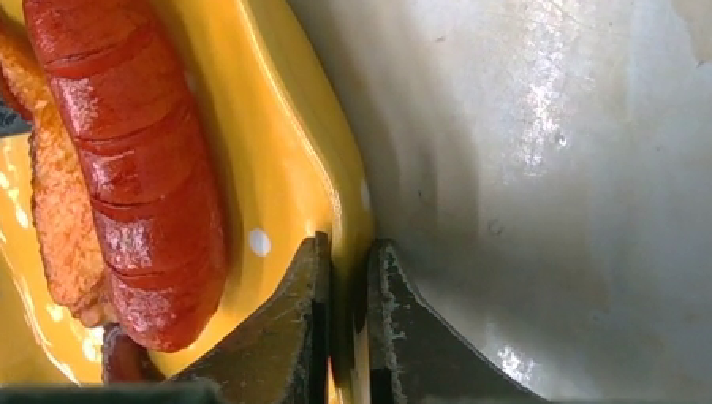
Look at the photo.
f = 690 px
Please tell me the depth of the sausage near <122, 140> as seen from the camera. I need it in mm. Don't use digits.
one hundred forty-five millimetres
The point at <217, 194> vs the point at <711, 102>, which is nearer the lens?
the point at <711, 102>
Depth to the plate near <296, 116>, please. I need it in mm. Don't use digits.
one hundred twenty-seven millimetres
Range to the point at <453, 350>, in mm? Don't use digits.
eighty-nine millimetres
